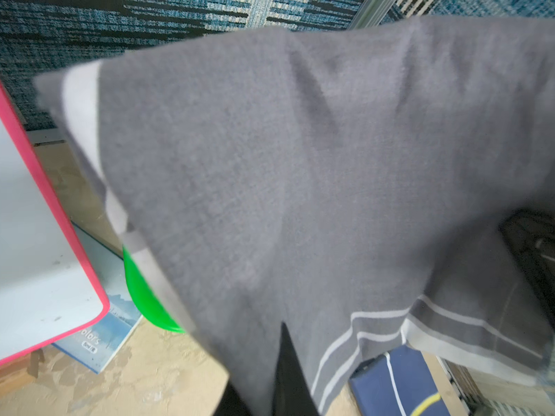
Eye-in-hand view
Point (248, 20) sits 14 inches from the camera.
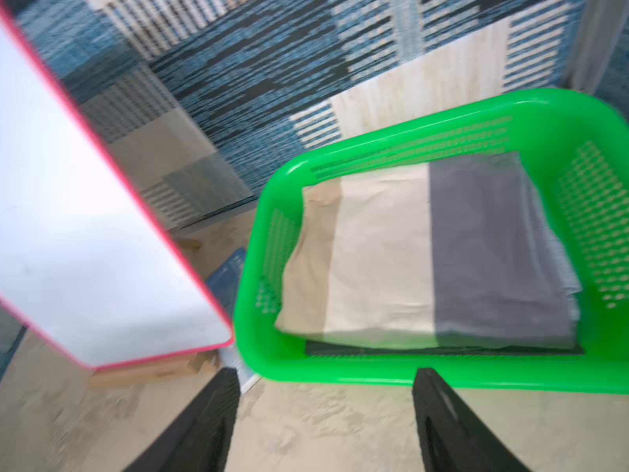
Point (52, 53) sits 14 inches from the camera.
